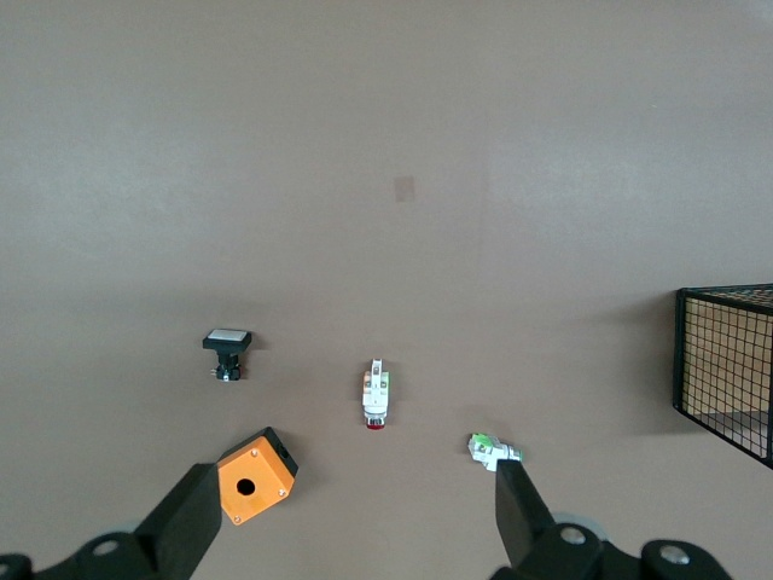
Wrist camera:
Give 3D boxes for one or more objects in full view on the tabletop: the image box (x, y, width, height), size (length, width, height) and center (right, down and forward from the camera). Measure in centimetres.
black plastic device: [203, 329, 49, 53], [6.1, 5.2, 3.3], [-19.2, 8.0, 57.4] cm
white toy vehicle: [362, 359, 27, 71], [8.0, 3.0, 3.6], [-1.3, 12.7, 57.7] cm

